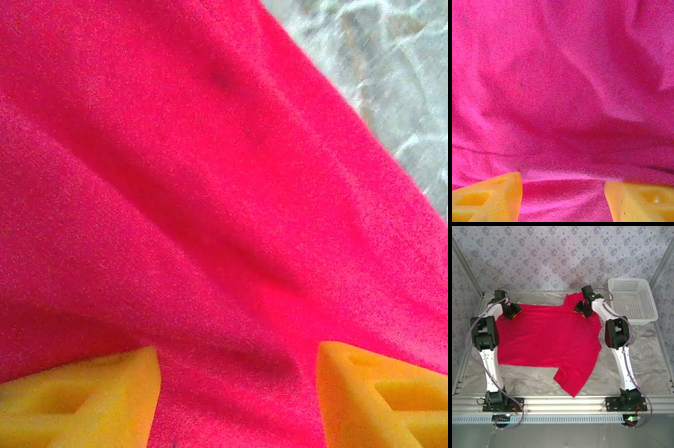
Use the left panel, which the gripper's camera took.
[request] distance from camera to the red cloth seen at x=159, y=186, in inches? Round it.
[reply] 4 inches.
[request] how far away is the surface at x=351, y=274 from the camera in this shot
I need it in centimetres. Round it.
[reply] 12 centimetres.
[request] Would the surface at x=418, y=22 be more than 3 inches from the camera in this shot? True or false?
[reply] True.
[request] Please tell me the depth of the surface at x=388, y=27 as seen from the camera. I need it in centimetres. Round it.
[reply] 12 centimetres.
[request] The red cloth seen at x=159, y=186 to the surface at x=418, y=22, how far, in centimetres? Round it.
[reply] 11 centimetres.
